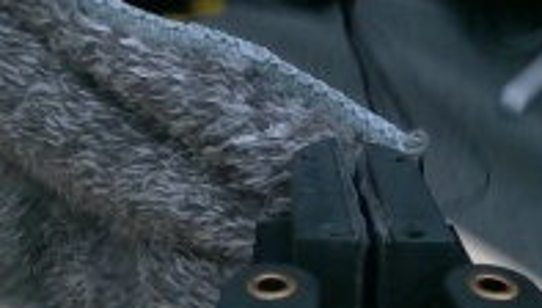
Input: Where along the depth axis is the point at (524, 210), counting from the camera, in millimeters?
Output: 1375 millimeters.
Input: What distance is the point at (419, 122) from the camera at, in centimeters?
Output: 154.1 centimeters.
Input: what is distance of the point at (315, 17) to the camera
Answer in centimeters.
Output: 181.8 centimeters.
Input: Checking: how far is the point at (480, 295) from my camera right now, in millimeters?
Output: 69 millimeters.
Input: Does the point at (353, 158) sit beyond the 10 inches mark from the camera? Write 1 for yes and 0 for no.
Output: 0
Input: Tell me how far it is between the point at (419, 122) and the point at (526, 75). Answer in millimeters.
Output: 427 millimeters.
